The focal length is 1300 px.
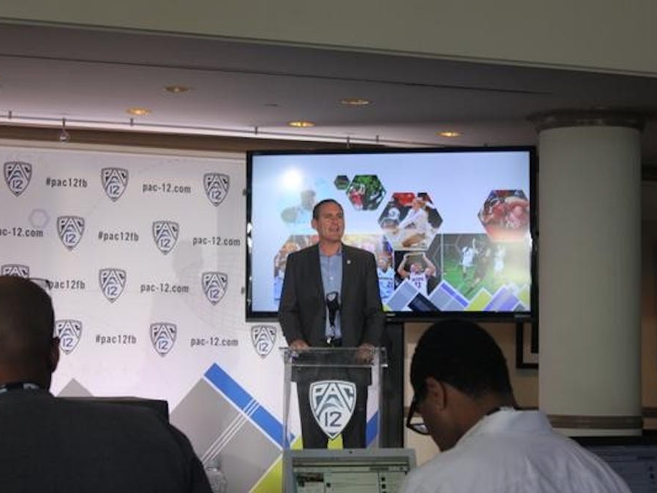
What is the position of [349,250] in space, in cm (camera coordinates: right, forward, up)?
(12, 769, -2)

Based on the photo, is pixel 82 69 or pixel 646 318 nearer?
pixel 82 69

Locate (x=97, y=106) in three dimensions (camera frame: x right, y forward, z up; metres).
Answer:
(-1.37, 7.67, 0.83)

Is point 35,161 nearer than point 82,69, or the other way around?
point 82,69

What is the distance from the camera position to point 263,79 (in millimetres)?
6708

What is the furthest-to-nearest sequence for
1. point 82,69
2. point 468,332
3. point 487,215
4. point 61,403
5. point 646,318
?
point 646,318 > point 487,215 > point 82,69 > point 468,332 > point 61,403

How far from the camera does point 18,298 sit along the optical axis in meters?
2.11

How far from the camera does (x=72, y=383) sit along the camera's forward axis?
26.6 feet

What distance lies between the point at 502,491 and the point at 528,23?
4.47m

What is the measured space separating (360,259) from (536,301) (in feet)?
3.79

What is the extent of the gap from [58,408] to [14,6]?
372 centimetres

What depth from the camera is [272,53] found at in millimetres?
6055

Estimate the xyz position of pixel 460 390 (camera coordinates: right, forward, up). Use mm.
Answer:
(242, 2386, -265)

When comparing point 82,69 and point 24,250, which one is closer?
point 82,69

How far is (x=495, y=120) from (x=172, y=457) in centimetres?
607

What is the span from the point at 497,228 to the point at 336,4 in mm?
2475

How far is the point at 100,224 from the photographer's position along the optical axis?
825 cm

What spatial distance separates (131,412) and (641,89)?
17.3 ft

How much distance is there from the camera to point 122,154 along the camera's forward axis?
8.36 m

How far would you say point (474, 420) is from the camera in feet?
7.78

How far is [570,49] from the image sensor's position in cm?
642

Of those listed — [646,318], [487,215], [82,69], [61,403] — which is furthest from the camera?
[646,318]

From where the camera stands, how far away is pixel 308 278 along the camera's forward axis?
24.7ft
